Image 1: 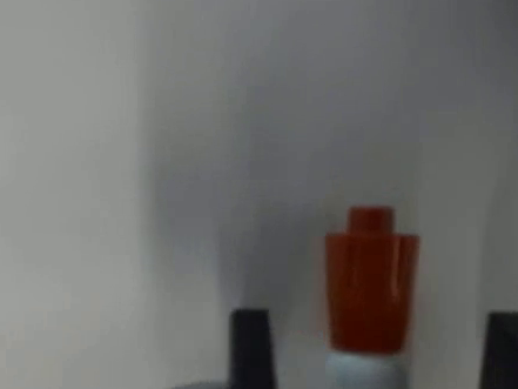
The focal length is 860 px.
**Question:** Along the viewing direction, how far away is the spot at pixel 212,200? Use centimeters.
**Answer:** 17.7 centimetres

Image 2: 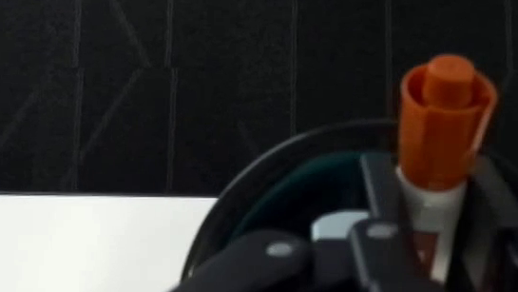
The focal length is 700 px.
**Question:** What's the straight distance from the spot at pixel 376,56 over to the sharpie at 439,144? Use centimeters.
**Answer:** 93.2 centimetres

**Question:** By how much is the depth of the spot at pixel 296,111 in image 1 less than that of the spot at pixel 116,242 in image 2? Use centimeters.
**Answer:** 9.4 centimetres

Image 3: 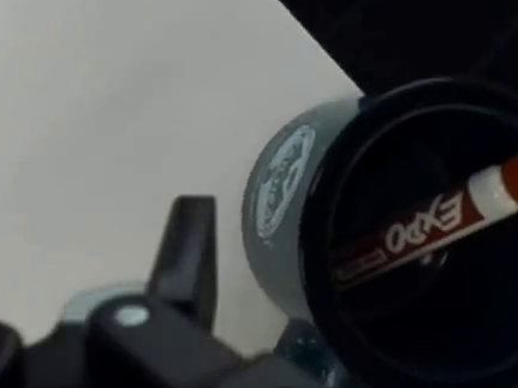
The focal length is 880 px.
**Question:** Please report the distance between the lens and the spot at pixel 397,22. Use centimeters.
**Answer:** 118.8 centimetres

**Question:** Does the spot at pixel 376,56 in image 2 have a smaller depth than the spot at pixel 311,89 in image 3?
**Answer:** nope

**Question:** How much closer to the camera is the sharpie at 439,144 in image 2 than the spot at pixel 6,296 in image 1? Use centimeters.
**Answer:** 2.4 centimetres

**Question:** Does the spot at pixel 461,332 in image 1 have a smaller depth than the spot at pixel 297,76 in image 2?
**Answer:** yep

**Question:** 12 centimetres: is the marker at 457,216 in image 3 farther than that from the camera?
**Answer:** yep

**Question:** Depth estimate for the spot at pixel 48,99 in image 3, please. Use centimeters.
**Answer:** 32.4 centimetres

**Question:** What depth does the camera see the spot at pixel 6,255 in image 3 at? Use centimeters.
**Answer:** 32.5 centimetres

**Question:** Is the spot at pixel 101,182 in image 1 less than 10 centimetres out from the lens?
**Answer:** nope

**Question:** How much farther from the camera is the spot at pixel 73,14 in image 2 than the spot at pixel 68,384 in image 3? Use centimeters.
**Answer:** 99.5 centimetres

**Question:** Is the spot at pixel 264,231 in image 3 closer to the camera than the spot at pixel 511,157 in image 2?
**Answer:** yep

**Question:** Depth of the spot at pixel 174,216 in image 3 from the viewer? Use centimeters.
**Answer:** 14.6 centimetres

